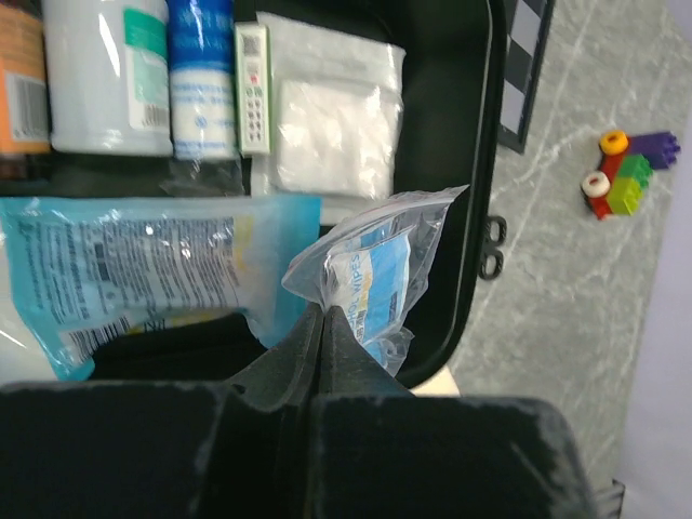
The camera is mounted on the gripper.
From where the picture was taken, point (650, 268) is about 66.2 centimeters away.
The direct distance between point (280, 203) and point (311, 108) works out to 5.6 centimeters.
The picture puts point (375, 306) at a depth of 16.8 centimeters.
For point (280, 203) versus point (545, 269), closer to the camera is point (280, 203).
A straight line from point (175, 323) to point (545, 269) would be 40.5 centimeters long.
Point (185, 290) lies at roughly 20.9 centimeters from the camera.
The 3D distance between point (375, 306) and point (650, 268) comes to 68.3 centimeters.
From where the picture was taken, point (175, 323) is about 22.6 centimeters away.
